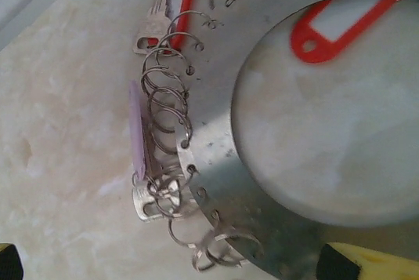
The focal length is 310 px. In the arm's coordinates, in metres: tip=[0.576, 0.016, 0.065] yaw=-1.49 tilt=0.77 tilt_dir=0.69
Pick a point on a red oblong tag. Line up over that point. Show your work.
Red oblong tag: pixel (168, 6)
Going straight down, the gripper lands at: (223, 237)
Gap right in the picture ≈ -0.025 m
Gap up in the picture ≈ 0.116 m
Picture right, in the arm's axes = (cos(yaw), sin(yaw)) = (cos(-1.49), sin(-1.49)) = (0.081, -0.997)
Picture up, in the arm's axes = (-sin(yaw), cos(yaw)) = (0.997, 0.081)
Move = gap right · picture right + gap up · picture up = -0.025 · (0.081, -0.997) + 0.116 · (0.997, 0.081) = (0.114, 0.034) m
New position = tip + move = (0.576, 0.016) + (0.114, 0.034) = (0.690, 0.050) m
Length of the move = √(0.114² + 0.034²) = 0.119 m
Lined up to begin with (within 0.02 m)? 0.119 ≥ 0.02, so no
